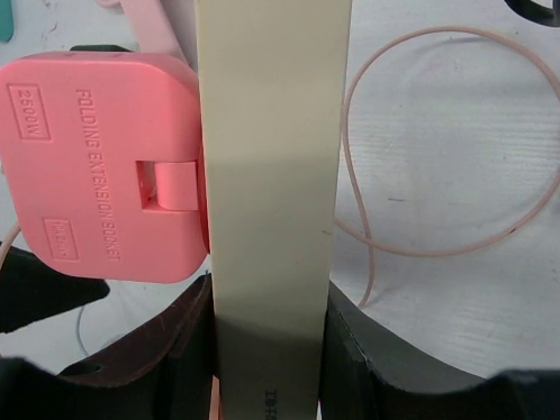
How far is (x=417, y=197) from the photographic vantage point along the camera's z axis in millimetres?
279

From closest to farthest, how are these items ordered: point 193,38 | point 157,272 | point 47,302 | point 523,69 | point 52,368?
point 157,272 < point 47,302 < point 523,69 < point 193,38 < point 52,368

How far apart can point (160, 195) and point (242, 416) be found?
6.8cm

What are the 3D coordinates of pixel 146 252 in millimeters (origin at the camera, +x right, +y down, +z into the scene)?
(-38, 12, 126)

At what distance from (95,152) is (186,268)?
1.61 inches

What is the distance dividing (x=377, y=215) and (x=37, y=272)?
7.88 inches

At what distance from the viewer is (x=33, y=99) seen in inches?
4.28

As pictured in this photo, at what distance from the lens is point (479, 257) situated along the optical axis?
260 millimetres

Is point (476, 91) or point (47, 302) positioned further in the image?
point (476, 91)

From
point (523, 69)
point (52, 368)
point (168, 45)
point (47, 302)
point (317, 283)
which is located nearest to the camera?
point (317, 283)

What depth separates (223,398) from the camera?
0.124 meters

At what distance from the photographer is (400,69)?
0.286m

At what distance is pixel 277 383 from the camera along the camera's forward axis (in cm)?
12.0

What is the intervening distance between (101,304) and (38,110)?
1.193ft

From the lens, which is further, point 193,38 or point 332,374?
point 193,38

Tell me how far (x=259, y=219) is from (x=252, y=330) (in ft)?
0.106

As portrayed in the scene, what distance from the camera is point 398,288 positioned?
284 mm

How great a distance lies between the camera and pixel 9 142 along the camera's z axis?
4.49 inches

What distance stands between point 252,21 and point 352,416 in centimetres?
7.8

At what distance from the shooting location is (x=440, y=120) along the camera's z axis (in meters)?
0.273

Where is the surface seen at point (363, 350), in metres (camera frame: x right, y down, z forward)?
(0.017, 0.028, 0.087)

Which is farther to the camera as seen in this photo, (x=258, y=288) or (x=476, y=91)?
(x=476, y=91)

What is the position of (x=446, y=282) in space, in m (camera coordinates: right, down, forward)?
(0.102, 0.044, 0.269)
